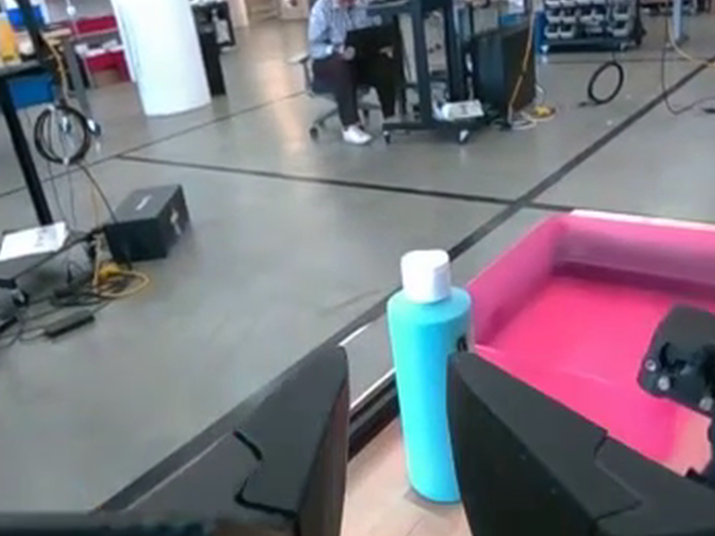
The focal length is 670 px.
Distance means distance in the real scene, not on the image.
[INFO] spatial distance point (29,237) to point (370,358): 1.97 m
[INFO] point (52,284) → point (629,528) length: 3.31 m
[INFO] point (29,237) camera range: 3.15 m
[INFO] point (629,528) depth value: 0.06 m
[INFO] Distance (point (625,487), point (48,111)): 3.41 m
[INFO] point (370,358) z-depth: 2.13 m
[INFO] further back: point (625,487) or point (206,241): Point (206,241)
